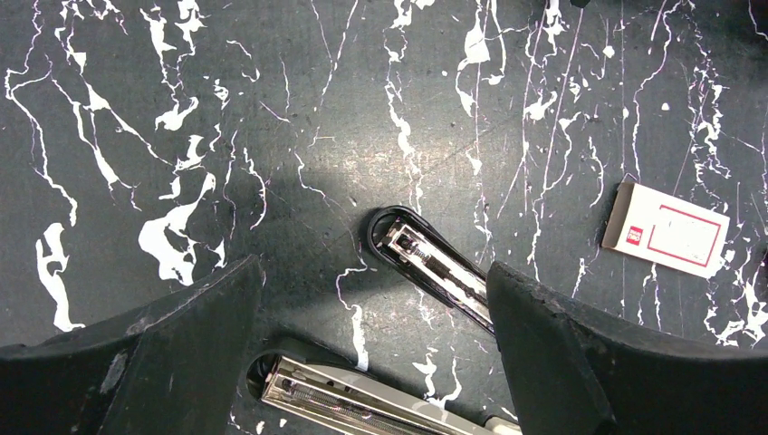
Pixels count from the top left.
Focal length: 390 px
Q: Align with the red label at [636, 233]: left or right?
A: Right
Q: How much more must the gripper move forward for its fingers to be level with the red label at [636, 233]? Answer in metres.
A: ~0.053 meters
